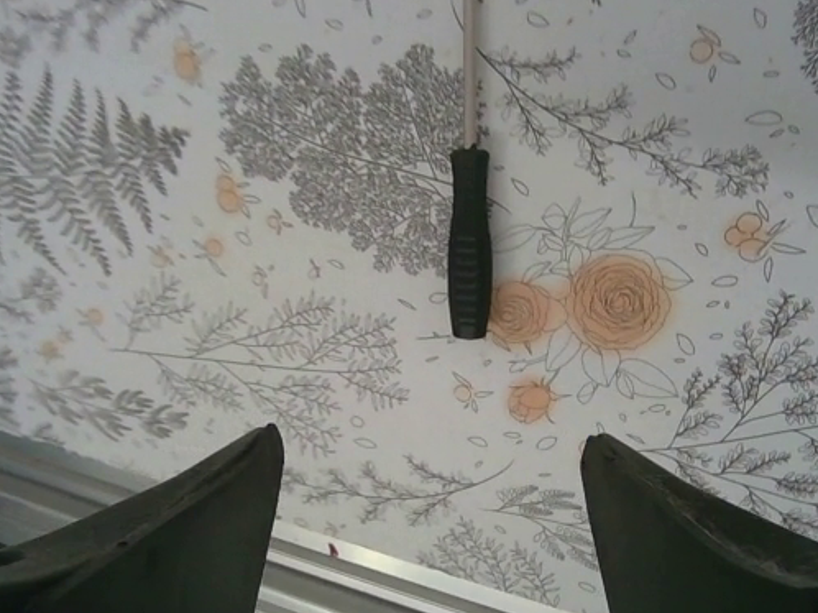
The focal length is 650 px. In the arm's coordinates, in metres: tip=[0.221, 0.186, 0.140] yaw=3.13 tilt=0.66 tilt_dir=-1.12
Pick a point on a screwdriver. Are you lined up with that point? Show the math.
Screwdriver: pixel (470, 242)
Going straight down, the gripper lands at: (537, 323)
Error right in the image ~ -0.025 m
Error up in the image ~ 0.033 m
Image right, in the arm's axes = (cos(yaw), sin(yaw)) = (cos(3.13), sin(3.13)) = (-1.000, 0.012)
Image up, in the arm's axes = (-sin(yaw), cos(yaw)) = (-0.012, -1.000)
Move = error right * image right + error up * image up = -0.025 * (-1.000, 0.012) + 0.033 * (-0.012, -1.000) = (0.025, -0.033) m
Target = tip + move = (0.221, 0.186) + (0.025, -0.033) = (0.246, 0.153) m
Distance to move = sqrt(0.025**2 + (-0.033)**2) = 0.041 m
Lined up (within 0.02 m)? 0.041 >= 0.02, so no
